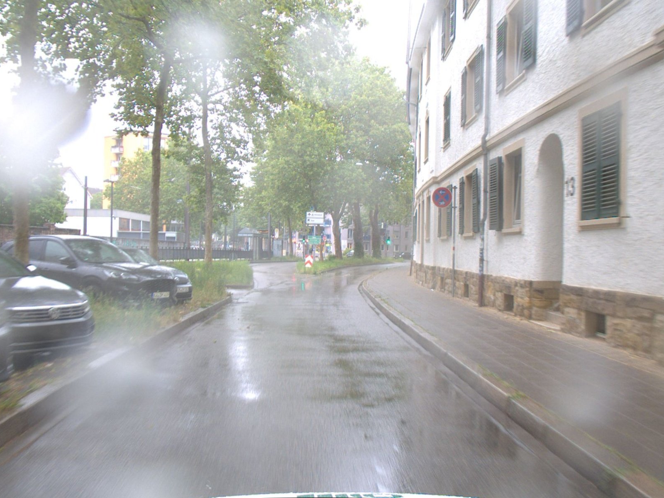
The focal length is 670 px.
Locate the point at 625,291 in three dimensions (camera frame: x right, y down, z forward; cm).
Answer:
(396, 55, 916)

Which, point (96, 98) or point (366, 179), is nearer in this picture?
point (96, 98)

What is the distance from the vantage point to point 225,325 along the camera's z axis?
12.1m

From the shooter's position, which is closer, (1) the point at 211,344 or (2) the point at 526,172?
(1) the point at 211,344

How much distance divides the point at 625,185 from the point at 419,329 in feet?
12.5

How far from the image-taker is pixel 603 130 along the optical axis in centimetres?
990

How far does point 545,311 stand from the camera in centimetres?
1261

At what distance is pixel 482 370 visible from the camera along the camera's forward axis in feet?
24.7

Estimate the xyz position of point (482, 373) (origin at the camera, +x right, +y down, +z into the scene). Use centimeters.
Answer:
(168, 132, 752)

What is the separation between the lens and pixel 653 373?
7188 millimetres

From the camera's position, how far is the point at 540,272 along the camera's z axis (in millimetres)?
12629

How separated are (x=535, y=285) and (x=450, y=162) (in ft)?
32.1

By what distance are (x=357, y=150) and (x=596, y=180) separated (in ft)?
157

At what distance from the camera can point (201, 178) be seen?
30928mm

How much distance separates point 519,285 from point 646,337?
4870mm

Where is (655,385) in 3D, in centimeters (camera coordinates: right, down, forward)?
(319, 128, 670)

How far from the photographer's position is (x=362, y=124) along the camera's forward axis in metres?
59.1

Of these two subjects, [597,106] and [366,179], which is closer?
[597,106]

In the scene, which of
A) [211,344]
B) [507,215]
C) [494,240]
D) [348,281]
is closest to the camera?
[211,344]

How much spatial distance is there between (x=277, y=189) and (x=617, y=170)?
46.8 metres

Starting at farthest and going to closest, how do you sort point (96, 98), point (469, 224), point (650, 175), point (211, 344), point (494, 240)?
point (96, 98) > point (469, 224) > point (494, 240) > point (211, 344) > point (650, 175)

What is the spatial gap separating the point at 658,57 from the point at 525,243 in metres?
5.29

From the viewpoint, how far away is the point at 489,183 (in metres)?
16.1
